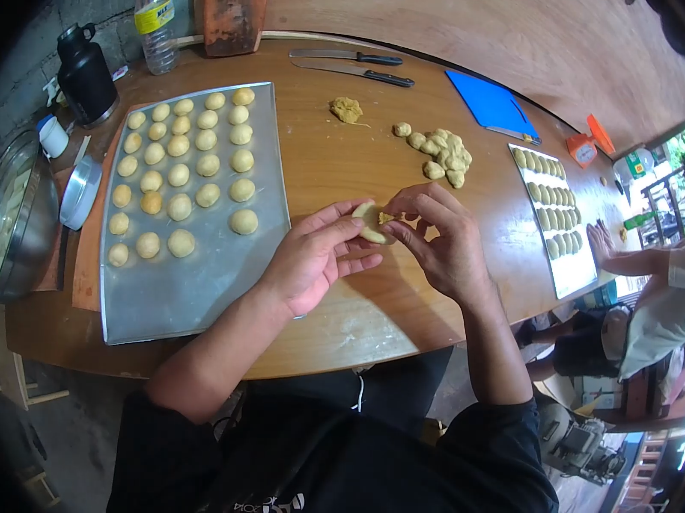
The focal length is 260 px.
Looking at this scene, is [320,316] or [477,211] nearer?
[320,316]

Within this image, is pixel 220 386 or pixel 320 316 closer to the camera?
pixel 220 386

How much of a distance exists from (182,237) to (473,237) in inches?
13.77

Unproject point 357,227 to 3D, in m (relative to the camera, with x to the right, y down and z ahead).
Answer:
(0.016, -0.031, 0.281)

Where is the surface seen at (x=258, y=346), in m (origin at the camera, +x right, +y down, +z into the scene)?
(-0.093, 0.097, 0.266)

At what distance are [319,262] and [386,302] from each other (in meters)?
0.182

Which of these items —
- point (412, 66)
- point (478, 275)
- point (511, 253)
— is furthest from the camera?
point (412, 66)

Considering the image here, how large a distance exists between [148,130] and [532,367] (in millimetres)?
2584

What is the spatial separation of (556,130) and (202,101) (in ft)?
4.403

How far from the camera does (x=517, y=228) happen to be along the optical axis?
0.528 meters

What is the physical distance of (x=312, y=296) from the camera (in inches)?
11.30

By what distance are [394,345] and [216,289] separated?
272 millimetres

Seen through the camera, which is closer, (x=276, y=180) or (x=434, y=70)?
(x=276, y=180)

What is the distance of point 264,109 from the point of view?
16.48 inches

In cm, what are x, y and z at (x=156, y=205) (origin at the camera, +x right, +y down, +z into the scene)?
(-27.9, -7.6, 31.8)

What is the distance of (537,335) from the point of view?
1147 millimetres

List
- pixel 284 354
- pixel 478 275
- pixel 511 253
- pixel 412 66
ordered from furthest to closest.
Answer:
pixel 412 66 > pixel 511 253 > pixel 284 354 > pixel 478 275

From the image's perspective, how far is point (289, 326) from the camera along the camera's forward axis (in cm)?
36.0

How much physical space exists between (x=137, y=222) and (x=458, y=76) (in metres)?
0.921

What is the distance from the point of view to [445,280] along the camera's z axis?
253 mm

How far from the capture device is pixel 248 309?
25.3 centimetres

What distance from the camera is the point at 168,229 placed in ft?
1.092

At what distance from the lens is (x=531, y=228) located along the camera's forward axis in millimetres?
538
